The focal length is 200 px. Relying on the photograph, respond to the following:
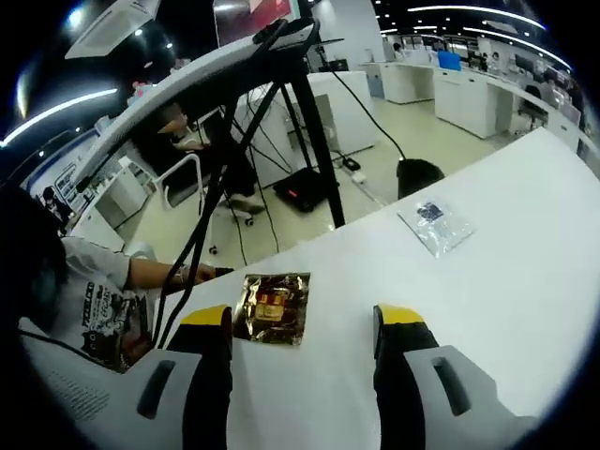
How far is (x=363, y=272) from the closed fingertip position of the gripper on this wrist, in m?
0.04

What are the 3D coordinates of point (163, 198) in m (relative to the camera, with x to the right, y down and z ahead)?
(-0.919, -0.155, 1.084)

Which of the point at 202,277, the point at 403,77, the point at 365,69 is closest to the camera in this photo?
the point at 202,277

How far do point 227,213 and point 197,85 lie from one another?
1471 mm

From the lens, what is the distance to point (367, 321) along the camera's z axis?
12.0 centimetres

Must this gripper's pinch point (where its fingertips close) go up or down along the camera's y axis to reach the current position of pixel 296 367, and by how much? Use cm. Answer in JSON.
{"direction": "down", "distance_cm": 4.4}

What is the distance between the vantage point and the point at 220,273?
538 mm

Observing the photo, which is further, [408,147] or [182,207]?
[182,207]

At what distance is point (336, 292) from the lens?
0.468ft

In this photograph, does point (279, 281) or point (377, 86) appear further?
point (377, 86)

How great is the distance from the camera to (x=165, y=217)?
2002 mm

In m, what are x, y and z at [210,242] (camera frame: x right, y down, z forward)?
(-0.705, 0.161, 1.416)

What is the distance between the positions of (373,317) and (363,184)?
1408mm

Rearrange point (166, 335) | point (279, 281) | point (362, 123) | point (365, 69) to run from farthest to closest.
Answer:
point (365, 69), point (362, 123), point (279, 281), point (166, 335)

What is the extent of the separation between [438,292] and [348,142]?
1.75m

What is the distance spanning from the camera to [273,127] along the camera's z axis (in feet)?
4.42

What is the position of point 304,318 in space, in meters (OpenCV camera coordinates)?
(0.002, 0.072, 0.134)

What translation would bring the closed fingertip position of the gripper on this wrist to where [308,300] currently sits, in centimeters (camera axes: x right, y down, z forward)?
(-0.6, 0.6, 1.7)

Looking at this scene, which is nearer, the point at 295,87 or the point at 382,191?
the point at 295,87

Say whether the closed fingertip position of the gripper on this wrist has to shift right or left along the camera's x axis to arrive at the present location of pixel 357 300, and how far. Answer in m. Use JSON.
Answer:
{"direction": "right", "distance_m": 0.030}

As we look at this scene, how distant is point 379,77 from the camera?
8.671 ft

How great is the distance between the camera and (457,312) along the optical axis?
98mm

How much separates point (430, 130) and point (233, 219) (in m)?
2.26

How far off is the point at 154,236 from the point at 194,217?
2.189ft

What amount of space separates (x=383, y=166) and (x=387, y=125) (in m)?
0.95

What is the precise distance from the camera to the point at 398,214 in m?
0.18

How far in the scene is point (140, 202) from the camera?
2597 millimetres
